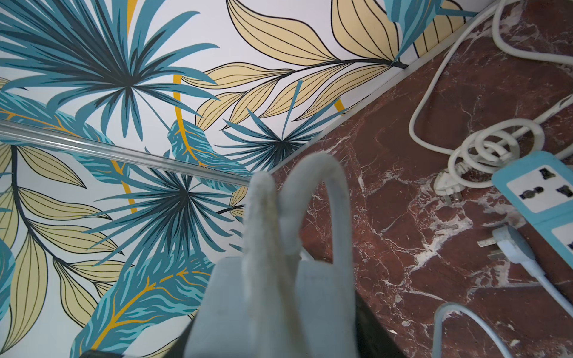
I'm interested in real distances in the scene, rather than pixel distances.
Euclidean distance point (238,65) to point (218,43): 2 inches
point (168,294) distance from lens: 24 inches
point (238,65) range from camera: 16 inches
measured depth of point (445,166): 12 inches
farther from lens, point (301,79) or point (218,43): Point (301,79)
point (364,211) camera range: 16 inches
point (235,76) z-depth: 17 inches
